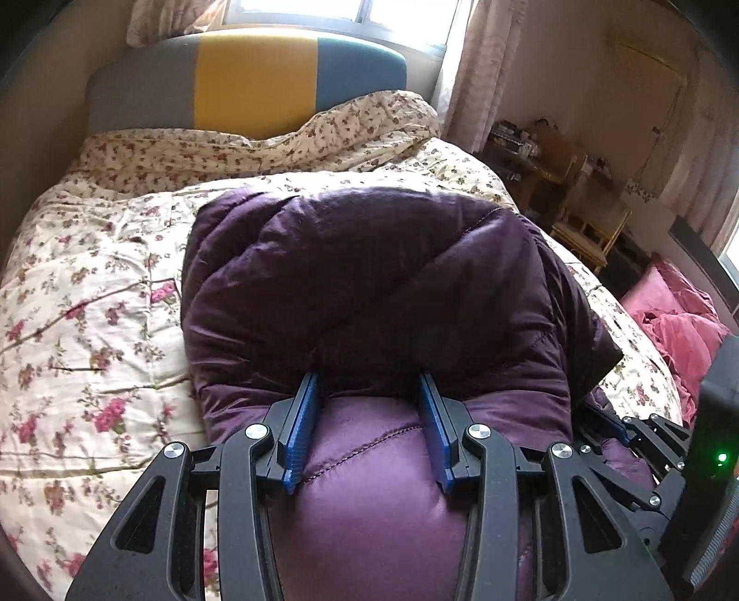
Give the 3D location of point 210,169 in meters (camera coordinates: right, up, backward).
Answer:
(-0.425, 0.376, -0.615)

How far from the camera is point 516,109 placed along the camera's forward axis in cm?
132.6

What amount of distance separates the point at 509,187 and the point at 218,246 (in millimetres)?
1605

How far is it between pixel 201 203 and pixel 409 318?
1.382 feet

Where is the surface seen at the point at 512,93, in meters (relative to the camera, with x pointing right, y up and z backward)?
(0.896, 1.340, -1.222)

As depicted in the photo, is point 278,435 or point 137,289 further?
point 137,289

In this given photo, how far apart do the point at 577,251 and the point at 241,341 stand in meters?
1.509

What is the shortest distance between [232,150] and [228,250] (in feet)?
2.242

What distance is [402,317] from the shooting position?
0.368 ft

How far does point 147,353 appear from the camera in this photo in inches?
6.20

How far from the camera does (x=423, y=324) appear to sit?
11.2 centimetres

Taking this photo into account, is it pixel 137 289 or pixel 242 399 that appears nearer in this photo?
pixel 242 399

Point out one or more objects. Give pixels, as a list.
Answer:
- floral-quilted bed [93,323]

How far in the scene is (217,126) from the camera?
58.4 centimetres

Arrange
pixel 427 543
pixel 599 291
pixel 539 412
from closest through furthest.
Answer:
pixel 427 543 → pixel 539 412 → pixel 599 291

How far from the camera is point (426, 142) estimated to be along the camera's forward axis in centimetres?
85.0

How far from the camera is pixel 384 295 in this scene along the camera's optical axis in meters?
0.111

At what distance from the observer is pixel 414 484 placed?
3.02 inches
